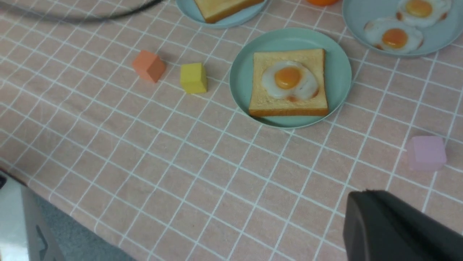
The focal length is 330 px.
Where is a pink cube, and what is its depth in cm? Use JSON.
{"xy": [426, 153], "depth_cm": 40.8}
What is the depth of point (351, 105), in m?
0.490
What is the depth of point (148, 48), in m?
0.606
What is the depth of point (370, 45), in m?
0.515
